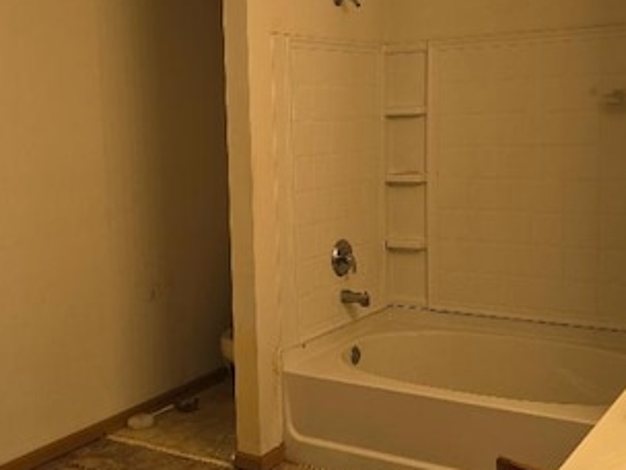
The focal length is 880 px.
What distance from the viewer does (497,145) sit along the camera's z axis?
418 centimetres

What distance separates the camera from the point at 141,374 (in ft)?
14.0

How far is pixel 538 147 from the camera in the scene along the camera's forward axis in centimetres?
408

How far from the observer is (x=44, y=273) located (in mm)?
3716

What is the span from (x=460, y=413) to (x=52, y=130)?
204cm

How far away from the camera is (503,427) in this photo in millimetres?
3248

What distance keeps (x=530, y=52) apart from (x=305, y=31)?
3.47ft

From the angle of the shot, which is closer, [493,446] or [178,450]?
[493,446]

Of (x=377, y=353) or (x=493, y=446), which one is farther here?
(x=377, y=353)

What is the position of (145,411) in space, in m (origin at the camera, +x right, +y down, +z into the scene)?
(-0.83, 0.86, 4.28)

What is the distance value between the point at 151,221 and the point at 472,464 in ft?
6.34

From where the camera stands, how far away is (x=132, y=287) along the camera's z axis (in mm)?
4200

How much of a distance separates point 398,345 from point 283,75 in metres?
1.43

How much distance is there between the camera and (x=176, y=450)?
3875 mm

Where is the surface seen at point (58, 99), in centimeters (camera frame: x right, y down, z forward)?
(-110, -58, 374)

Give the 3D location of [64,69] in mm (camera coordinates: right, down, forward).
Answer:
(-1075, -718, 3759)

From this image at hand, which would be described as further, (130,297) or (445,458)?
(130,297)

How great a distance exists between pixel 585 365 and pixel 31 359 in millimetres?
2386

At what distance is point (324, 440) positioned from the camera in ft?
12.0

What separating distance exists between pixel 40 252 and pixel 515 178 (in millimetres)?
2176

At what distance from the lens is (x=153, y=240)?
4.32 m
